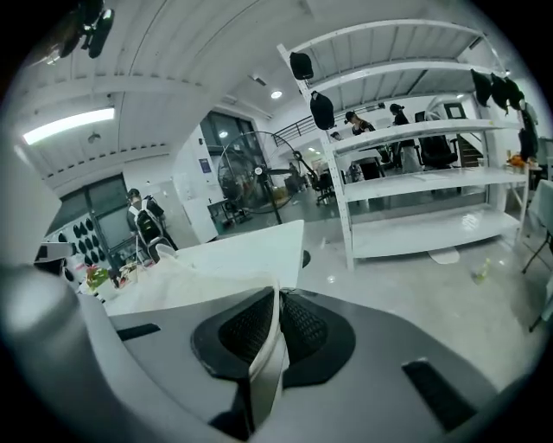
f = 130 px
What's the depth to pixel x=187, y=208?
8.1 ft

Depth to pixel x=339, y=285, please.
3.1 ft

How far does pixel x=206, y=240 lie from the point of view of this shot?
8.9 ft

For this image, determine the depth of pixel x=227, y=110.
13.9 ft

